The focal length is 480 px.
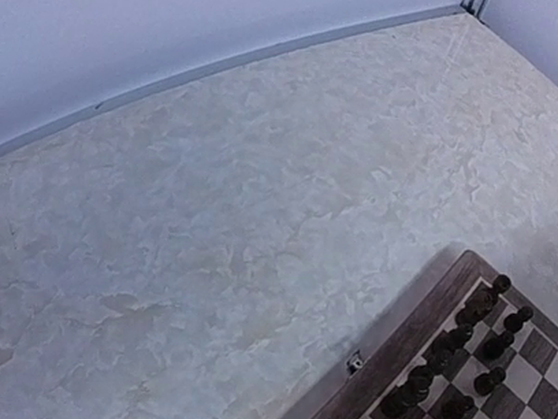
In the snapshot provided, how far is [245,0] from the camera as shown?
51.6cm

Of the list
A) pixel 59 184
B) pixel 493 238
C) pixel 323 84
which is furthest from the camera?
pixel 323 84

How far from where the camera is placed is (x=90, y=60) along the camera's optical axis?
1.489 feet

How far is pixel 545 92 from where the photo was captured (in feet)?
2.01

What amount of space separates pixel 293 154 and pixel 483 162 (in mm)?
212

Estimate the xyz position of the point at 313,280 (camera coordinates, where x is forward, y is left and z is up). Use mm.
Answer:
(380, -28, -56)

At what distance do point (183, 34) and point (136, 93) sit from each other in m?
0.08

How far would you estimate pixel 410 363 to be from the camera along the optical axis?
12.65 inches

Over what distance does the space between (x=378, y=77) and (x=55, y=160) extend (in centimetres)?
36.9

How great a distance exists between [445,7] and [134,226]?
639 mm

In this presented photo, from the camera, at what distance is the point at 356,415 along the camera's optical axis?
0.966 ft

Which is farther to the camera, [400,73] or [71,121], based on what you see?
[400,73]

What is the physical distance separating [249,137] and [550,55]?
557mm

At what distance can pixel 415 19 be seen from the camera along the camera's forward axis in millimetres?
682

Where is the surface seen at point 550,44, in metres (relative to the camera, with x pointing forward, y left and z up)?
(0.677, -0.440, 0.278)

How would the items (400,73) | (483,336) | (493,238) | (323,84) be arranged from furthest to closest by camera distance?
(400,73) → (323,84) → (493,238) → (483,336)

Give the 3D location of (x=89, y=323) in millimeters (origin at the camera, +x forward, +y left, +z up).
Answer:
(333, 141, -83)

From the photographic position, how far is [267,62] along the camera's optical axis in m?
0.54

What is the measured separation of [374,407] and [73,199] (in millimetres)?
298

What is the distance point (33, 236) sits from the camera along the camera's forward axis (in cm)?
37.0

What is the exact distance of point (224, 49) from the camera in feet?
1.82

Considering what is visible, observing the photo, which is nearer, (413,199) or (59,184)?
(59,184)

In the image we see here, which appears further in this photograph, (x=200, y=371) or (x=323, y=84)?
(x=323, y=84)
